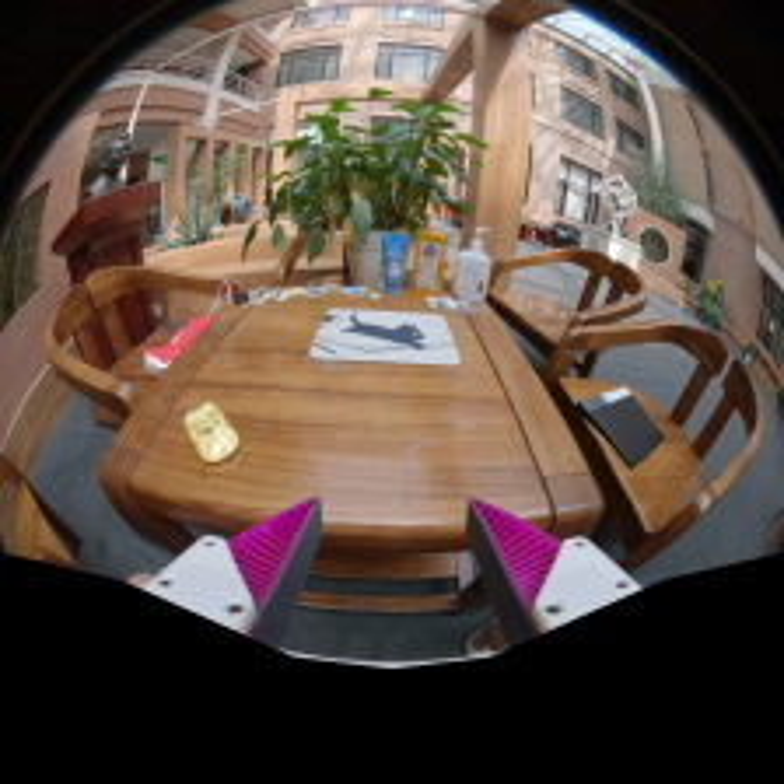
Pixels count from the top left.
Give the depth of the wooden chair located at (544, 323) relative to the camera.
111.9 centimeters

